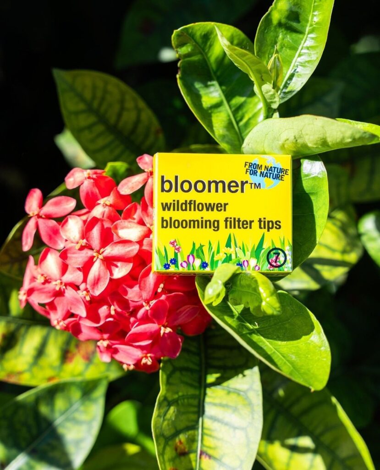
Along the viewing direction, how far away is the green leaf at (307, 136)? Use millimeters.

325 mm

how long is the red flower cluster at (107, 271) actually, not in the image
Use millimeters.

96 mm

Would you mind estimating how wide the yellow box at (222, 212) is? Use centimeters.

5.9 cm

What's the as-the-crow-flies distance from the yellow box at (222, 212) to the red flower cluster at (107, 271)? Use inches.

2.2 in

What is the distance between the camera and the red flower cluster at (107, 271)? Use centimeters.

34.6 cm

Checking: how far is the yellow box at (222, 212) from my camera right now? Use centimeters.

34.1 cm

